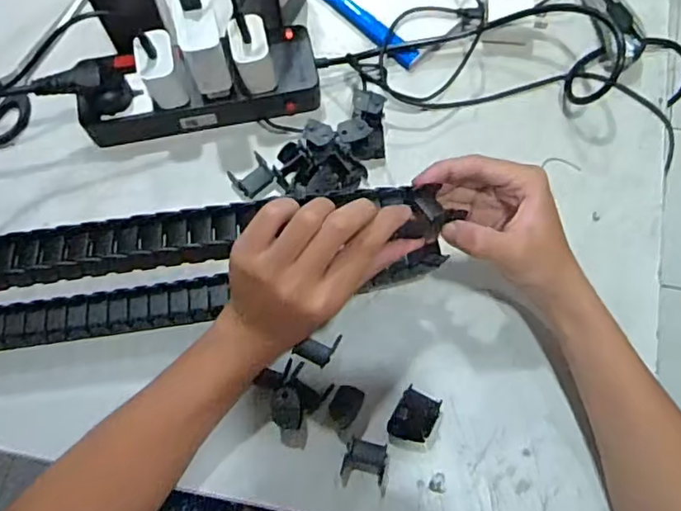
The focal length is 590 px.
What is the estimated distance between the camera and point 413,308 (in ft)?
1.547

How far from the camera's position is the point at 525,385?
45.2 centimetres

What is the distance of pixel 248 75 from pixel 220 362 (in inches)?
9.32

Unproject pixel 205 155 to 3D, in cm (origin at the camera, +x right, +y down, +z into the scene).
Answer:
(-11.8, -8.8, 52.4)

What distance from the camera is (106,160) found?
52.4cm

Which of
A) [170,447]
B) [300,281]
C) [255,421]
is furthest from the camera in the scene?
[255,421]

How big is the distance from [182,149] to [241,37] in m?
0.117

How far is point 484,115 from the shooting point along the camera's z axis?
1.767ft

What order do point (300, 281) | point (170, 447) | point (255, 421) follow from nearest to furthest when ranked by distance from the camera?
1. point (300, 281)
2. point (170, 447)
3. point (255, 421)

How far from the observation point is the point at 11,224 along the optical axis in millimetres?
507

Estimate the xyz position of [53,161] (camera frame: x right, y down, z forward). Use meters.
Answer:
(-0.252, -0.083, 0.528)

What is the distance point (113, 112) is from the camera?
0.500 meters

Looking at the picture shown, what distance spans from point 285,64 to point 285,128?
0.054m

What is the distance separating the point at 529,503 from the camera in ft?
1.397

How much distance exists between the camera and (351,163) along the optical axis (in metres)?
0.495

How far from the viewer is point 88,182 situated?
0.514 meters

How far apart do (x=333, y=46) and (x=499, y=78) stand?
6.29 inches

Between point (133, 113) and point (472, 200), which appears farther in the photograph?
point (133, 113)

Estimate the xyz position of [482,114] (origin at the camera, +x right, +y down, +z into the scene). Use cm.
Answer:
(13.0, -13.0, 53.8)

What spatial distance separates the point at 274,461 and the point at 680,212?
136.7 centimetres

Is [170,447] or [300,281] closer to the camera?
[300,281]

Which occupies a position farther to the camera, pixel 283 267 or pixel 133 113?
pixel 133 113

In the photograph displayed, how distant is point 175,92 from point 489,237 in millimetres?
288
